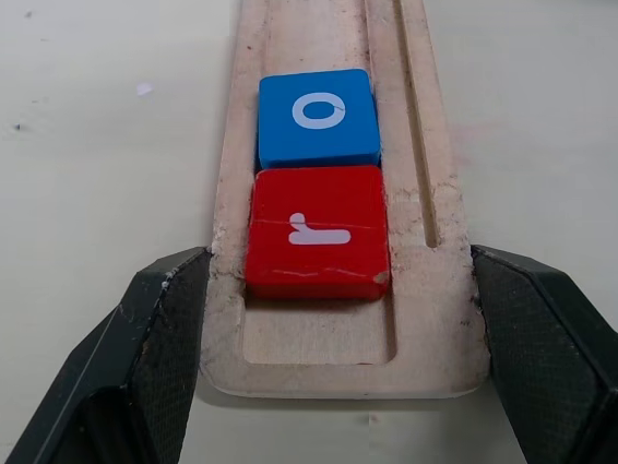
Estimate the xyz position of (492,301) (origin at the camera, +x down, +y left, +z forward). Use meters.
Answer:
(0.014, -0.038, 0.088)

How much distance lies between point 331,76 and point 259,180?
39 millimetres

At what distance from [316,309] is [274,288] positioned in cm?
1.1

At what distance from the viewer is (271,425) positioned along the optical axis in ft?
0.302

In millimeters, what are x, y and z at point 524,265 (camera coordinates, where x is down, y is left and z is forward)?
(6, -40, 81)

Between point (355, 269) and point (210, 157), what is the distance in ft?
0.203

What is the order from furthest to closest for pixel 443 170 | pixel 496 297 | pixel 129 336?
pixel 443 170, pixel 496 297, pixel 129 336

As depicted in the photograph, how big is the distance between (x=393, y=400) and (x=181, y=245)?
0.066m

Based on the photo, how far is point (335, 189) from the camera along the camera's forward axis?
0.102 meters

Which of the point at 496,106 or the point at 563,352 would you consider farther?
the point at 496,106

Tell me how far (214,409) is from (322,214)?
1.95 inches

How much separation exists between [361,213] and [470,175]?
3.9cm

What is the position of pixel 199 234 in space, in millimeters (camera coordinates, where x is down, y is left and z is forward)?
(1, 30, 117)

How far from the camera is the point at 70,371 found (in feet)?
0.197

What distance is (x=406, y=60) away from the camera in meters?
0.133

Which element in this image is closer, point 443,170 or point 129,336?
point 129,336

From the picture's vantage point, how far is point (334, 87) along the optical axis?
119 mm

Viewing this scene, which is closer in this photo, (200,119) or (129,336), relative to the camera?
(129,336)

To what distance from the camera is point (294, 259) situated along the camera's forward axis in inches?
3.68

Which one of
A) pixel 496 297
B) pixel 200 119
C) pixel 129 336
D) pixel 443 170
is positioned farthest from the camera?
pixel 200 119

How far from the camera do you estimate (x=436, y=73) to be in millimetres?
128

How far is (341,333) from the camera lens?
0.094 m

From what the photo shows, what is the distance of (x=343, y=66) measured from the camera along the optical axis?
13.8 centimetres
